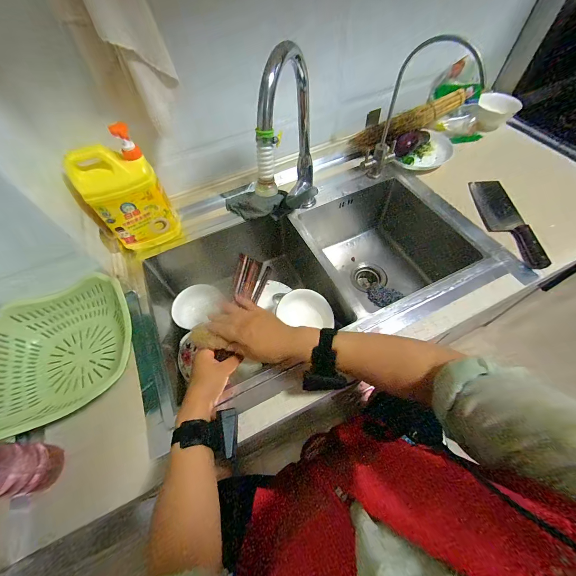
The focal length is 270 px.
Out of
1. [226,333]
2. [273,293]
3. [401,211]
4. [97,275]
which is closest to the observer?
[226,333]

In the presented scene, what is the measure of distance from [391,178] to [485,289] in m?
0.415

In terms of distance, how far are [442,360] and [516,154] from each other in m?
1.030

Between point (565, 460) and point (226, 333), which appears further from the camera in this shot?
point (226, 333)

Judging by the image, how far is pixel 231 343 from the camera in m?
0.464

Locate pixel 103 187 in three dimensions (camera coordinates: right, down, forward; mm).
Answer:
(-364, -197, 528)

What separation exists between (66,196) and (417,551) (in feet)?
2.380

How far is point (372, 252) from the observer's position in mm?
884

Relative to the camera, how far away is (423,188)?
2.462 feet

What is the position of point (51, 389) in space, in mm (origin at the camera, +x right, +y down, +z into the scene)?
(-439, 189, 496)

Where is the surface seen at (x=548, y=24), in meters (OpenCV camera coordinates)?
(0.736, -0.742, 0.755)

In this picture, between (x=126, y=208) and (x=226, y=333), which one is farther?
(x=126, y=208)

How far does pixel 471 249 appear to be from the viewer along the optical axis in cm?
64.6

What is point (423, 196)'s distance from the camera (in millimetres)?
730

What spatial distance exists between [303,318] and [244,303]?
6.88 inches

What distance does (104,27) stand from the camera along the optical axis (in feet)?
1.296

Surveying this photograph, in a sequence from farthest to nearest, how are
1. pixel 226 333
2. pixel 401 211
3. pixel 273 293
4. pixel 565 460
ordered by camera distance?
pixel 401 211
pixel 273 293
pixel 226 333
pixel 565 460

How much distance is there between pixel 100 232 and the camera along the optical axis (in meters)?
0.600

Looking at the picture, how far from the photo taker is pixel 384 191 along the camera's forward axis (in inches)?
32.28

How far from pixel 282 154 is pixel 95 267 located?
0.593 meters

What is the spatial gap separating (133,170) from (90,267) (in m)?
0.212

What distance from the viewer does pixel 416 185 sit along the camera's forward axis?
29.84 inches

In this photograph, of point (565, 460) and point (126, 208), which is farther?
point (126, 208)
